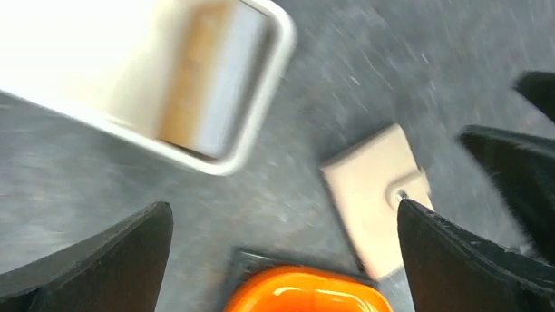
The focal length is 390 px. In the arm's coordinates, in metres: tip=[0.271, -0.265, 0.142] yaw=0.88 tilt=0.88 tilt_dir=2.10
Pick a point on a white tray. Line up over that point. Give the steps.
White tray: pixel (51, 18)
Spot straight below the gripper: (213, 175)
Offset right in the picture ≈ -0.092 m
Offset up in the picture ≈ 0.095 m
Picture right, in the arm's axes = (cos(yaw), sin(yaw)) = (cos(0.88), sin(0.88)) = (0.637, 0.771)
Picture up, in the arm's axes = (-sin(yaw), cos(yaw)) = (-0.771, 0.637)
Move = offset right × picture right + offset up × picture up = -0.092 × (0.637, 0.771) + 0.095 × (-0.771, 0.637) = (-0.132, -0.010) m
Target = tip + move = (0.271, -0.265) + (-0.132, -0.010) = (0.139, -0.275) m
Length of the move = √((-0.132)² + (-0.010)²) = 0.132 m
Lined up already (within 0.02 m)? 0.132 ≥ 0.02, so no
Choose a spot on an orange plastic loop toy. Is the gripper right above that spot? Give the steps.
Orange plastic loop toy: pixel (306, 294)
Spot straight below the gripper: (213, 175)
Offset right in the picture ≈ 0.061 m
Offset up in the picture ≈ -0.086 m
Picture right, in the arm's axes = (cos(yaw), sin(yaw)) = (cos(0.88), sin(0.88)) = (0.637, 0.771)
Picture up, in the arm's axes = (-sin(yaw), cos(yaw)) = (-0.771, 0.637)
Move = offset right × picture right + offset up × picture up = 0.061 × (0.637, 0.771) + (-0.086) × (-0.771, 0.637) = (0.105, -0.008) m
Target = tip + move = (0.271, -0.265) + (0.105, -0.008) = (0.376, -0.273) m
Length of the move = √(0.105² + (-0.008)²) = 0.105 m
Lined up (within 0.02 m)? 0.105 ≥ 0.02, so no
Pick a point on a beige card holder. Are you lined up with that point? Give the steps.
Beige card holder: pixel (374, 176)
Spot straight below the gripper: (213, 175)
Offset right in the picture ≈ 0.118 m
Offset up in the picture ≈ -0.005 m
Picture right, in the arm's axes = (cos(yaw), sin(yaw)) = (cos(0.88), sin(0.88)) = (0.637, 0.771)
Picture up, in the arm's axes = (-sin(yaw), cos(yaw)) = (-0.771, 0.637)
Move = offset right × picture right + offset up × picture up = 0.118 × (0.637, 0.771) + (-0.005) × (-0.771, 0.637) = (0.079, 0.088) m
Target = tip + move = (0.271, -0.265) + (0.079, 0.088) = (0.350, -0.177) m
Length of the move = √(0.079² + 0.088²) = 0.118 m
Lined up (within 0.02 m)? 0.118 ≥ 0.02, so no
